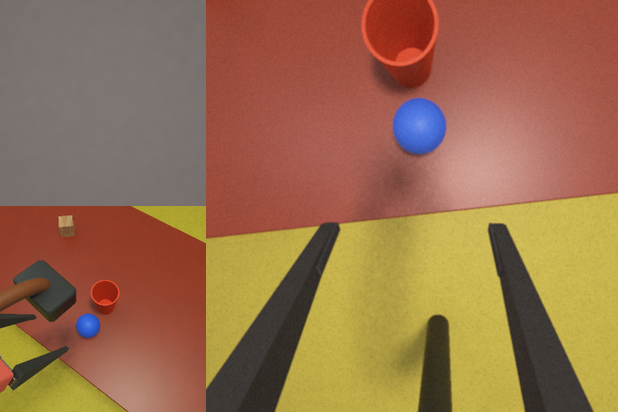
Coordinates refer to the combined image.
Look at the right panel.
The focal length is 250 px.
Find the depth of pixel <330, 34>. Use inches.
11.9 in.
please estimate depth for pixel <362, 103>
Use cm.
30.6 cm.
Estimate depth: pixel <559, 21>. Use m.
0.267 m.
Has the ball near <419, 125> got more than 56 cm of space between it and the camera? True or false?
False.
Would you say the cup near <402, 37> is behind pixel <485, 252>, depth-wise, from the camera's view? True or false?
False.
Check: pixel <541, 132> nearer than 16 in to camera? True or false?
True.
